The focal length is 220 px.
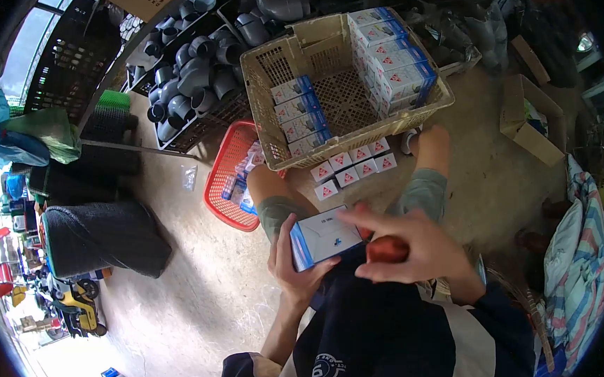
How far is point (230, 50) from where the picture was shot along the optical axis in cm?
68.0

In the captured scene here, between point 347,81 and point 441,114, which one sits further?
point 441,114

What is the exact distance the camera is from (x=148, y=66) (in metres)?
0.458

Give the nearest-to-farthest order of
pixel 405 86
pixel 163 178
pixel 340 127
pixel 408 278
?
pixel 408 278
pixel 405 86
pixel 340 127
pixel 163 178

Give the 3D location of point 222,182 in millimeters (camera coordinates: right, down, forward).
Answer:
(-388, -27, 997)

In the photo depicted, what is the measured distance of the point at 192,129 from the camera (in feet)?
3.009

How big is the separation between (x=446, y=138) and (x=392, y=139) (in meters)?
0.470

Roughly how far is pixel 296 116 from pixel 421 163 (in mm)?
384

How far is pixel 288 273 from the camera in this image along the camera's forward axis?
0.273 metres

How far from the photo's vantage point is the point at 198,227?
1.202 meters

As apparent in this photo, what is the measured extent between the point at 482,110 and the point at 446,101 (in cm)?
84.2

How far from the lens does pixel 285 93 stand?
630mm

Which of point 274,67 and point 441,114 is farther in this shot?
point 441,114

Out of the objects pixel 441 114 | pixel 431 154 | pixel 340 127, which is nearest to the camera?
pixel 431 154

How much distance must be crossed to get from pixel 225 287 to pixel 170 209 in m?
0.639

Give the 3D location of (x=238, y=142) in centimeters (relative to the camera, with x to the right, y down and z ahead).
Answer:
(-30.3, -22.2, 98.5)

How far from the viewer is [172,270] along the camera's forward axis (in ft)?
4.169

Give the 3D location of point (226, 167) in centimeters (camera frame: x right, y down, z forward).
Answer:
(-36.6, -10.1, 100.0)

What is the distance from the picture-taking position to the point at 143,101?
4.098 feet

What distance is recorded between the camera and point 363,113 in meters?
0.682

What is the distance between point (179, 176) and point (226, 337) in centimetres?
116.2

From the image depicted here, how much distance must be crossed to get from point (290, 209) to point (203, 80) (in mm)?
627

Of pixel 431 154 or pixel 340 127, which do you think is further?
pixel 340 127
